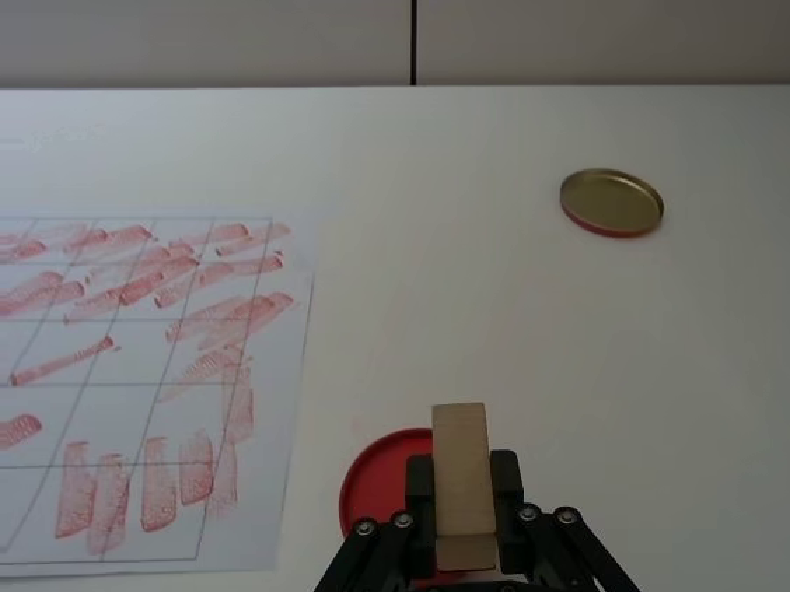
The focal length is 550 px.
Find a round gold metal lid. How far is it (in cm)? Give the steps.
Location: (608, 202)
Endpoints: (562, 186), (659, 219)
Size in the image = √((659 − 562)² + (219 − 186)²) = 102 px
True size ≈ 6.4 cm
Depth = focal length × true size / size in the image = 550 × 6.4 / 102 = 34.5 cm
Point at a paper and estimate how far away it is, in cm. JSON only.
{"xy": [154, 330], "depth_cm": 26.6}
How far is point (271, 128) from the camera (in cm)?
38.2
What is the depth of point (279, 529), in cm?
20.8
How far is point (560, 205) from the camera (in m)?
0.350
